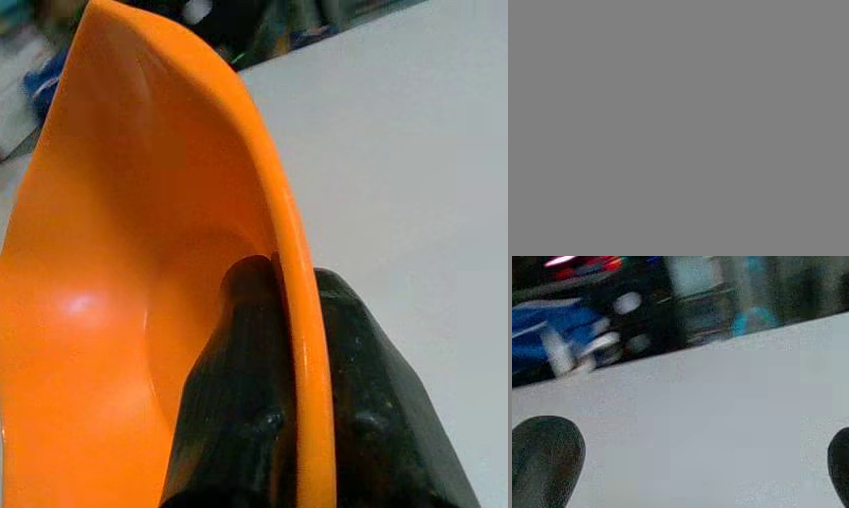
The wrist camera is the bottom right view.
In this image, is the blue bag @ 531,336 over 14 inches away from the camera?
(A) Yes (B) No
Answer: (A) Yes
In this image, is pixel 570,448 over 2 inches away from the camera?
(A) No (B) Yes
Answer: (B) Yes
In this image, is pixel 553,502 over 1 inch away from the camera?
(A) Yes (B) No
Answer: (A) Yes
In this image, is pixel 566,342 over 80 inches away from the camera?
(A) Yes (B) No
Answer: (B) No
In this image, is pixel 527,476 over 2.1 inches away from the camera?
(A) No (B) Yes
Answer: (B) Yes
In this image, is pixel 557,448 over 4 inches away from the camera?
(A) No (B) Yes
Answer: (A) No
